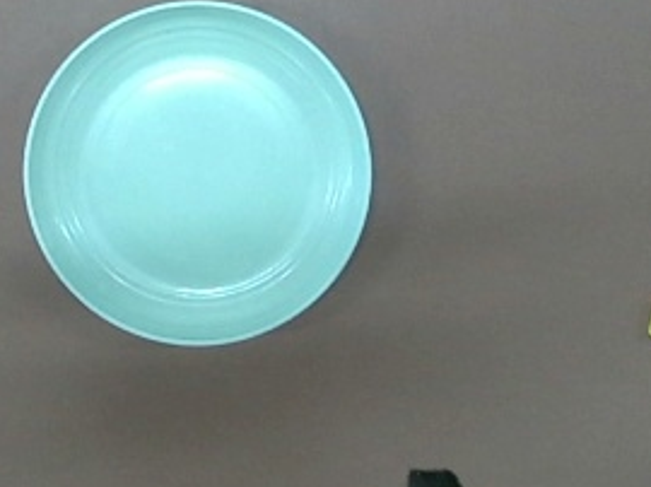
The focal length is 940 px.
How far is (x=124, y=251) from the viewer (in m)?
0.541

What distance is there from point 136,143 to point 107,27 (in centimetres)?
7.0

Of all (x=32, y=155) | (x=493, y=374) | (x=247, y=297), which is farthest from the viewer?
(x=493, y=374)

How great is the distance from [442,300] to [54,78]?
10.37 inches

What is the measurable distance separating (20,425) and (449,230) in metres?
0.285

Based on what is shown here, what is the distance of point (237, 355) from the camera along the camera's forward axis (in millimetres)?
573

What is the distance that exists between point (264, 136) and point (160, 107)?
62mm

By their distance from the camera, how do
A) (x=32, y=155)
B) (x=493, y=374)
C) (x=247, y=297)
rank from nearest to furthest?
(x=32, y=155), (x=247, y=297), (x=493, y=374)

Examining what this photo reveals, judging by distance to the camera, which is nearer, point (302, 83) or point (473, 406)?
point (302, 83)

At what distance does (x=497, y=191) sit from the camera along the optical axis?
0.571m

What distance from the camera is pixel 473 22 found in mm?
550

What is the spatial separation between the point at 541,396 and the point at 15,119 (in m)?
0.356

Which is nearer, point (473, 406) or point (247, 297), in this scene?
point (247, 297)

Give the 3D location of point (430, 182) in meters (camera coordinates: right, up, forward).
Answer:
(0.061, 0.037, 0.565)

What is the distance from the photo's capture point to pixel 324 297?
57.1cm

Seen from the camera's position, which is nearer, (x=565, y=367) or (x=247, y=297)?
(x=247, y=297)

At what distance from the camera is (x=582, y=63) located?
562mm

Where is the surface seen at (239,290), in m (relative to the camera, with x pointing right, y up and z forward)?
(-0.051, -0.027, 0.551)

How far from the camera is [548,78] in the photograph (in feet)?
1.841

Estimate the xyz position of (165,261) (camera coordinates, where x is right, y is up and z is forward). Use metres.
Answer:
(-0.094, -0.010, 0.545)

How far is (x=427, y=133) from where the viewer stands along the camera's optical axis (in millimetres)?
560

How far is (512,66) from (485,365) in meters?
0.179

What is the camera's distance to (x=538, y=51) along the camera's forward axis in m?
0.558
